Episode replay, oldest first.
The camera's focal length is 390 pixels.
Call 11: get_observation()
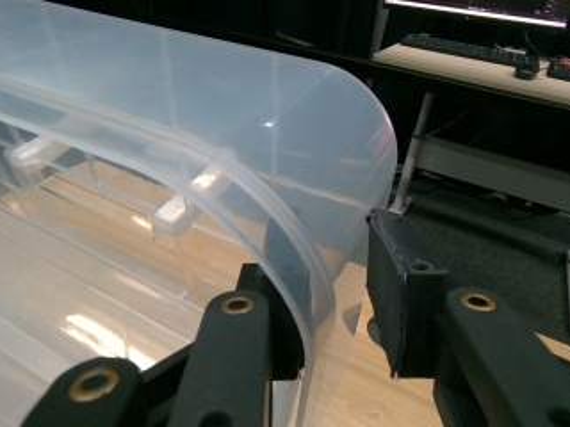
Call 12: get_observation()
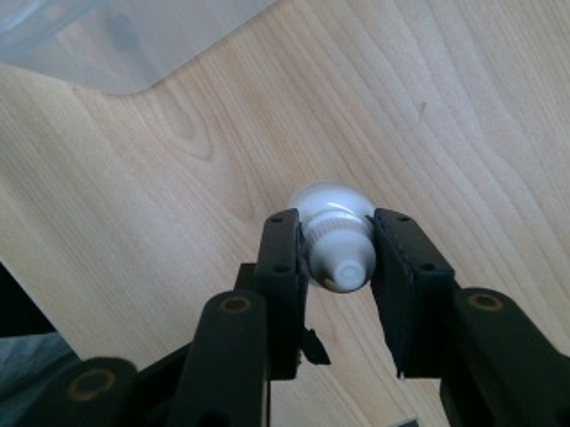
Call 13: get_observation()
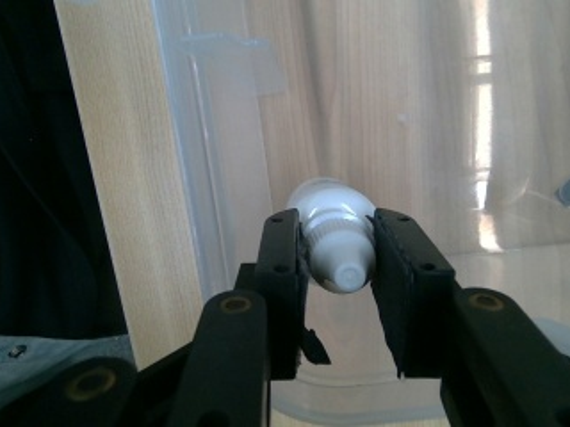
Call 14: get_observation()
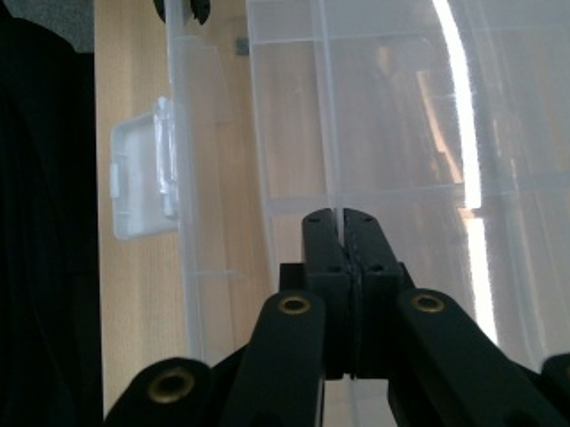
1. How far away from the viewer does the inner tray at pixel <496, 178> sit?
266 millimeters
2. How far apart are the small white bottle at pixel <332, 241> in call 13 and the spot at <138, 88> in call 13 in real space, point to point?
141 millimeters
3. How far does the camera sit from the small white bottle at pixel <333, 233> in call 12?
97 millimeters
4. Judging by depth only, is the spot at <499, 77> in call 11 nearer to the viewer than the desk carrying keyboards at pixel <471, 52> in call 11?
Yes
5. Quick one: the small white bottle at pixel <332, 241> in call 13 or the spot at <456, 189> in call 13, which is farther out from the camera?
The spot at <456, 189> in call 13
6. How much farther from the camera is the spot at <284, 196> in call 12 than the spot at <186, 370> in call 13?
140 millimeters
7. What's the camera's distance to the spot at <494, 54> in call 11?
1260 millimeters
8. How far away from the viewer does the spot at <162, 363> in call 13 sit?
66 millimeters
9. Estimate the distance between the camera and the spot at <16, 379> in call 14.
273 millimeters
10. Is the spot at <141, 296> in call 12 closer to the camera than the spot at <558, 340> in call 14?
Yes
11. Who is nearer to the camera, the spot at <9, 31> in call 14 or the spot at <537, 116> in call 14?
The spot at <537, 116> in call 14
